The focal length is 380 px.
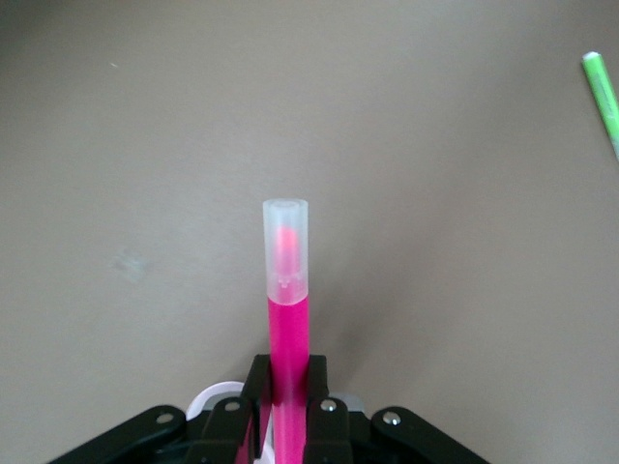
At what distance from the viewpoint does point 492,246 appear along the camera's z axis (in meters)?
0.396

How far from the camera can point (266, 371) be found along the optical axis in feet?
0.484

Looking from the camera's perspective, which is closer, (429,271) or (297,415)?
(297,415)

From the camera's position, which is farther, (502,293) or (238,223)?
(502,293)

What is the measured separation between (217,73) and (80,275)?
0.762 feet

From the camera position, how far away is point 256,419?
0.127 m

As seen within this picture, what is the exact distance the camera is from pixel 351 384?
0.368 metres

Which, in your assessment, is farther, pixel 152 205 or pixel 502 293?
pixel 502 293

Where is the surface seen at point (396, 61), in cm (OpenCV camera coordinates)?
(8.9, -18.5, 39.5)

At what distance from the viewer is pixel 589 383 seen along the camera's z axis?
0.400 meters

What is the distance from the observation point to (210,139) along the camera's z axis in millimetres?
365

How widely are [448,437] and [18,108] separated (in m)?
0.429

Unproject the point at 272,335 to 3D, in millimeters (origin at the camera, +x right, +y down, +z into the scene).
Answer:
(-15, 38, 143)

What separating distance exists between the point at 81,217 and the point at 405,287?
319mm

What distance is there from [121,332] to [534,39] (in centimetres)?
53.3

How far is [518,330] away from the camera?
39.4 centimetres

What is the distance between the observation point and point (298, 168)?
375mm
